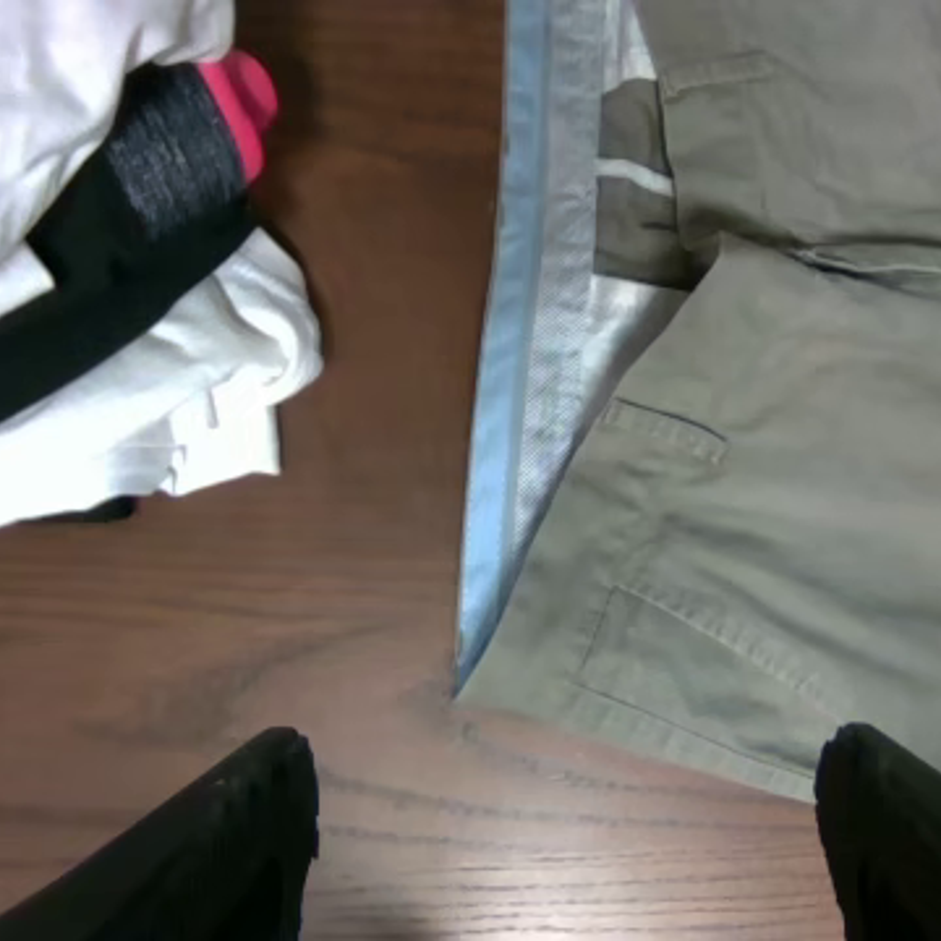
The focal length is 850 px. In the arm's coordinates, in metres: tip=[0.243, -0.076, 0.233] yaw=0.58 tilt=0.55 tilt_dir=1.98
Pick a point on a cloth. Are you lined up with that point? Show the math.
Cloth: at (160, 422)
Where the gripper would land: (507, 605)
Offset right in the picture ≈ -0.122 m
Offset up in the picture ≈ 0.066 m
Picture right, in the arm's axes = (cos(yaw), sin(yaw)) = (cos(0.58), sin(0.58)) = (0.836, 0.548)
Picture up, in the arm's axes = (-sin(yaw), cos(yaw)) = (-0.548, 0.836)
Move = offset right * picture right + offset up * picture up = -0.122 * (0.836, 0.548) + 0.066 * (-0.548, 0.836) = (-0.138, -0.012) m
Target = tip + move = (0.243, -0.076) + (-0.138, -0.012) = (0.105, -0.088) m
Length of the move = sqrt((-0.138)^2 + (-0.012)^2) = 0.139 m
Lined up (within 0.02 m)? 0.139 >= 0.02, so no
